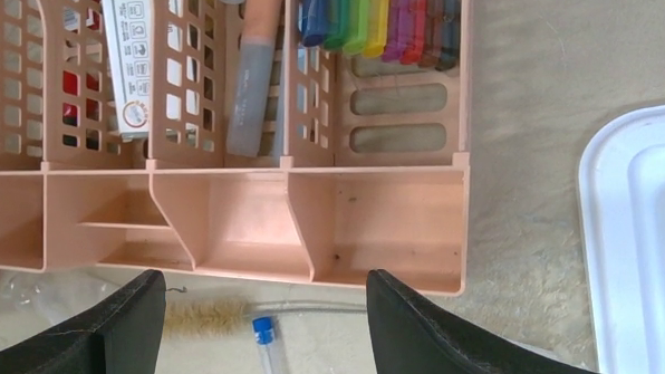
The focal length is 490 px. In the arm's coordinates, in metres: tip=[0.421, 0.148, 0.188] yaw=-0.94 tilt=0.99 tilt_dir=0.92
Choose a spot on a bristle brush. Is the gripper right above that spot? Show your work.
Bristle brush: pixel (206, 314)
Going straight down, the gripper lands at: (376, 261)
Error right in the image ≈ -0.125 m
Error up in the image ≈ -0.040 m
Image right, in the arm's axes = (cos(yaw), sin(yaw)) = (cos(-0.94), sin(-0.94)) = (0.590, -0.808)
Image up, in the arm's axes = (-sin(yaw), cos(yaw)) = (0.808, 0.590)
Move = error right * image right + error up * image up = -0.125 * (0.590, -0.808) + (-0.040) * (0.808, 0.590) = (-0.106, 0.077) m
New position = tip + move = (0.421, 0.148) + (-0.106, 0.077) = (0.315, 0.225) m
Distance to move = sqrt((-0.106)^2 + 0.077^2) = 0.131 m
Lined up (within 0.02 m)? 0.131 >= 0.02, so no
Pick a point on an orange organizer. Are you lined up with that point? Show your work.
Orange organizer: pixel (212, 223)
Going straight down, the gripper lands at: (376, 261)
Error right in the image ≈ -0.102 m
Error up in the image ≈ 0.025 m
Image right, in the arm's axes = (cos(yaw), sin(yaw)) = (cos(-0.94), sin(-0.94)) = (0.590, -0.808)
Image up, in the arm's axes = (-sin(yaw), cos(yaw)) = (0.808, 0.590)
Move = error right * image right + error up * image up = -0.102 * (0.590, -0.808) + 0.025 * (0.808, 0.590) = (-0.040, 0.097) m
New position = tip + move = (0.421, 0.148) + (-0.040, 0.097) = (0.381, 0.245) m
Distance to move = sqrt((-0.040)^2 + 0.097^2) = 0.105 m
Lined up (within 0.02 m)? 0.105 >= 0.02, so no
